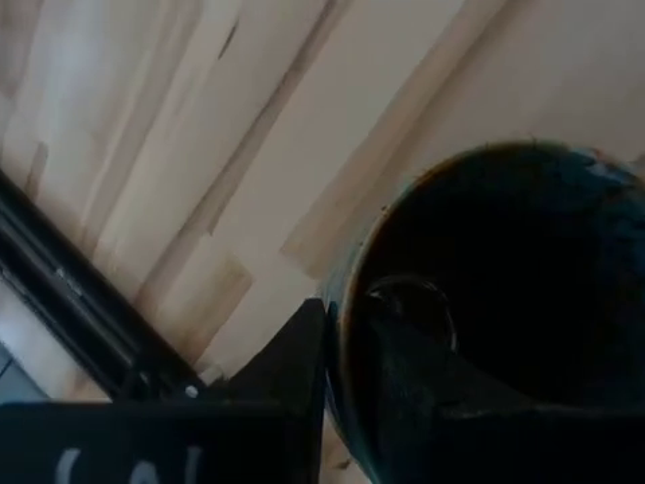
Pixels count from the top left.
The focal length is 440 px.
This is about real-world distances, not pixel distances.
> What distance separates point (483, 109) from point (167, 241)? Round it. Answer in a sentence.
The real-world distance between point (483, 109) and point (167, 241) is approximately 21 cm.
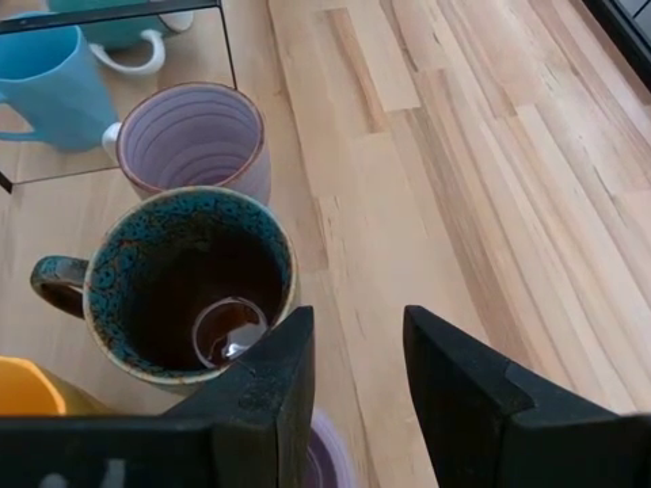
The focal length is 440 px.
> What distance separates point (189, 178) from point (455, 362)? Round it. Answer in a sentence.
The real-world distance between point (189, 178) and point (455, 362) is approximately 27 cm.
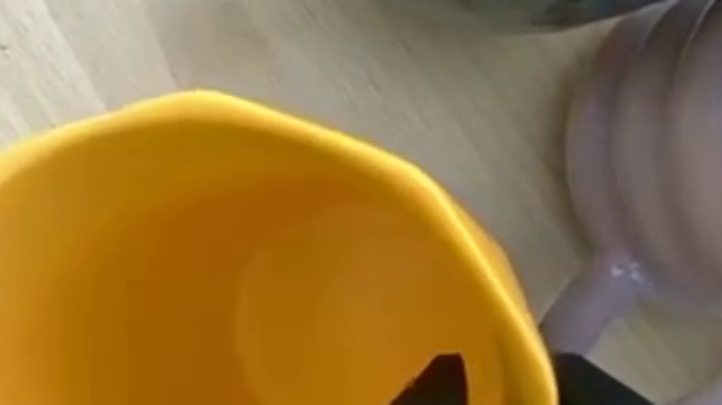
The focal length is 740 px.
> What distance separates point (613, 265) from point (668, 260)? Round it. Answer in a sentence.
The real-world distance between point (613, 265) and point (668, 260) is approximately 2 cm.
